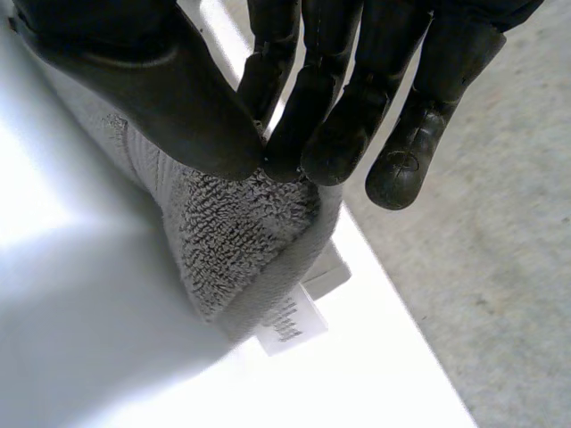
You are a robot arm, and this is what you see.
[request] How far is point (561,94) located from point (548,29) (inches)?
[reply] 3.8 inches
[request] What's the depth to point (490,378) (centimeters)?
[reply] 53.1 centimeters
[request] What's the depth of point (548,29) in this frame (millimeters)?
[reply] 497 millimeters
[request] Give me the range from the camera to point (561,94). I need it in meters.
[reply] 0.489 meters
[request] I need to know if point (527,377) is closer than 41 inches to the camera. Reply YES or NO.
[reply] YES
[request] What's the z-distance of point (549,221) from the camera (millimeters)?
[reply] 496 millimeters
